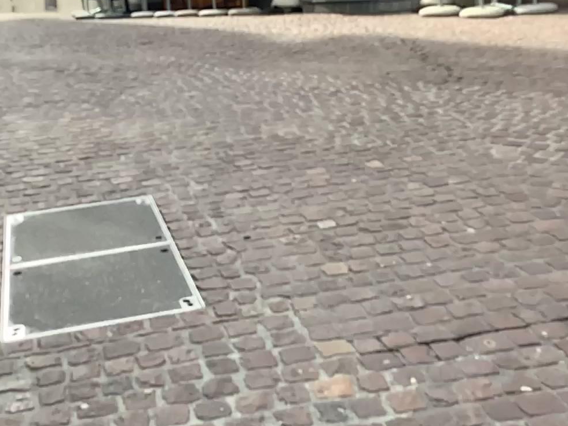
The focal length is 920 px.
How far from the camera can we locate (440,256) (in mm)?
3370

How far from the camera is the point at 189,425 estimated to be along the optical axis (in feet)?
7.82

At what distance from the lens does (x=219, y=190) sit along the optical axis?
429 cm

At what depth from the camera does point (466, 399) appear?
2.45 meters

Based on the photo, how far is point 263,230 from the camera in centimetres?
373

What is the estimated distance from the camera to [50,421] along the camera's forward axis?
243 centimetres

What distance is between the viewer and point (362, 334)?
9.24 feet

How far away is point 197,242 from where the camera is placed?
3635 mm

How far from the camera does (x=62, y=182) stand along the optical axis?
14.8 ft

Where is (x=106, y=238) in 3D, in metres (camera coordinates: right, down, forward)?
(-0.72, 0.10, 3.73)
